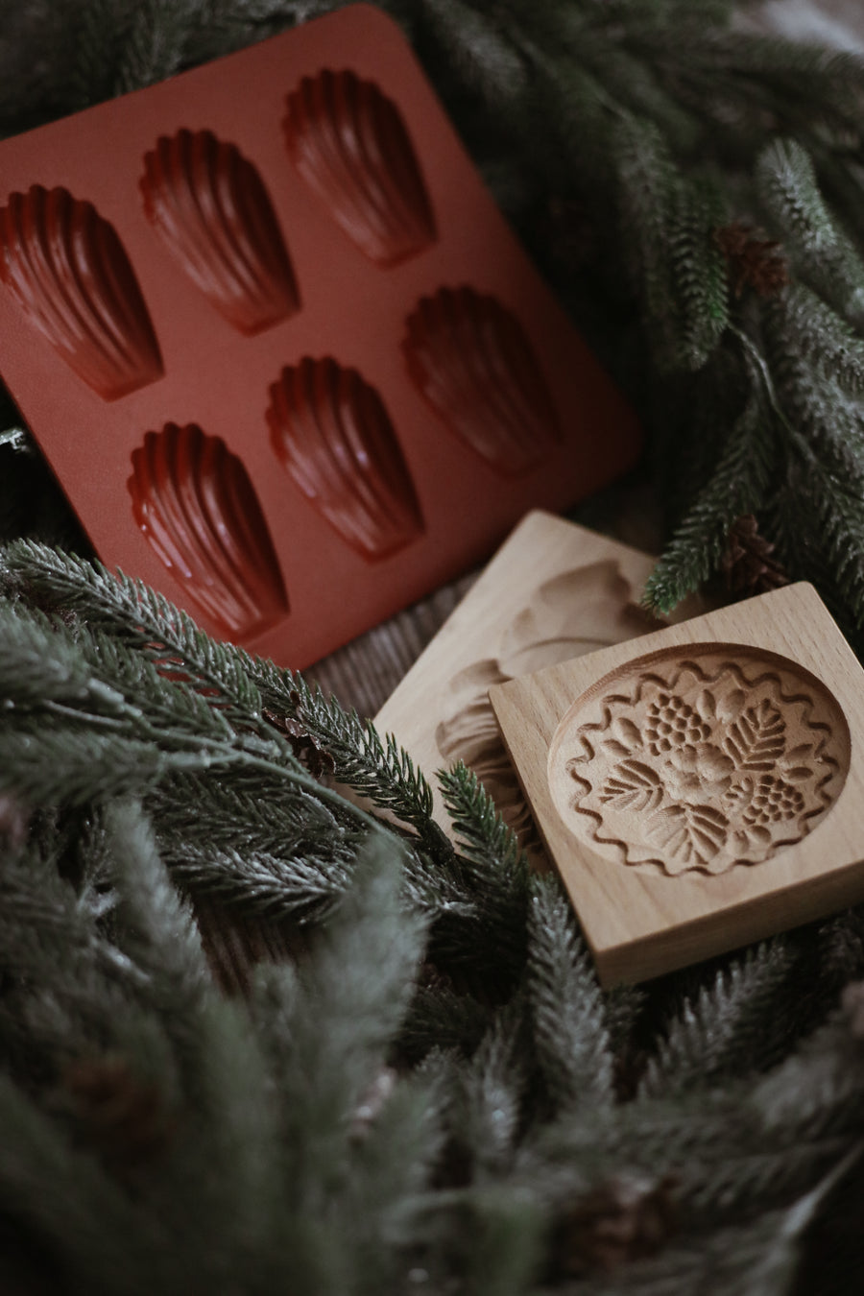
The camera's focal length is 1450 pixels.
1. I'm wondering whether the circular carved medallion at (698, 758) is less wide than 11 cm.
yes
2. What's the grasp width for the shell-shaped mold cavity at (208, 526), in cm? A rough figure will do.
approximately 4 cm
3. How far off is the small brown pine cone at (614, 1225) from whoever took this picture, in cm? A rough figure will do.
approximately 32 cm
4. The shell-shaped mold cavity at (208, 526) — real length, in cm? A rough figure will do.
approximately 8 cm
